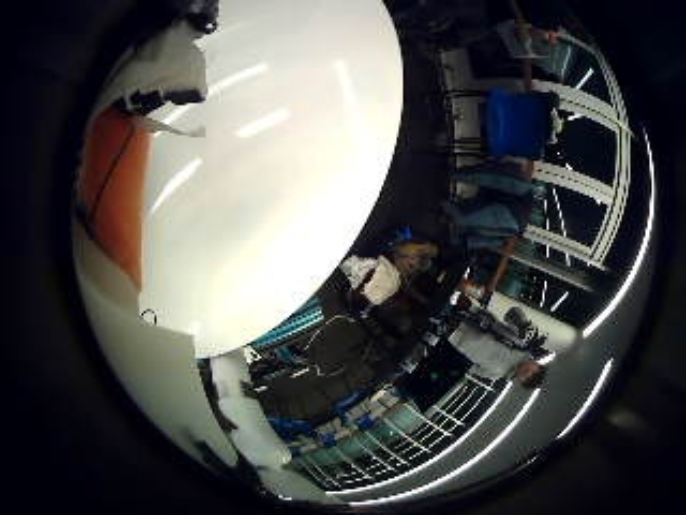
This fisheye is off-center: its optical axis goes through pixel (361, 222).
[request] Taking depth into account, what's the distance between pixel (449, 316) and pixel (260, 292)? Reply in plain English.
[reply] ~1229 mm
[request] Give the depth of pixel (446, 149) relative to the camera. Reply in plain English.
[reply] Estimated at 1759 mm.
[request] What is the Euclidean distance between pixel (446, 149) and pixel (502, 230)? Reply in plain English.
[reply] That's roughly 1219 mm.
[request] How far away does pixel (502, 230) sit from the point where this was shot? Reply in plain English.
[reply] I'd estimate 997 mm.
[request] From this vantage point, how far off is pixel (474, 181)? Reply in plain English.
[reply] 1029 mm from the camera.
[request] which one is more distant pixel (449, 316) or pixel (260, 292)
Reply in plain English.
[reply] Pixel (449, 316), by depth.
